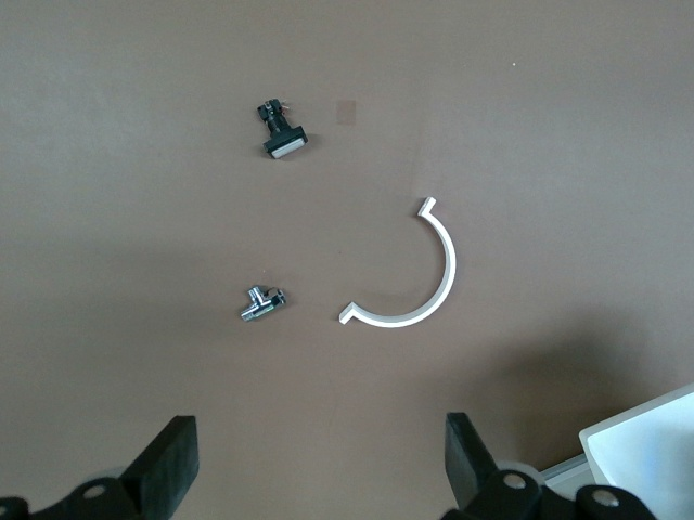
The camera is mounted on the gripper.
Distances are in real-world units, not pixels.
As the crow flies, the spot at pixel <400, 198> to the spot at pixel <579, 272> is 26.3 cm.
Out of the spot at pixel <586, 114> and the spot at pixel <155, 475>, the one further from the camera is the spot at pixel <586, 114>.
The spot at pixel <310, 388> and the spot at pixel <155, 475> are 46.7 cm apart.
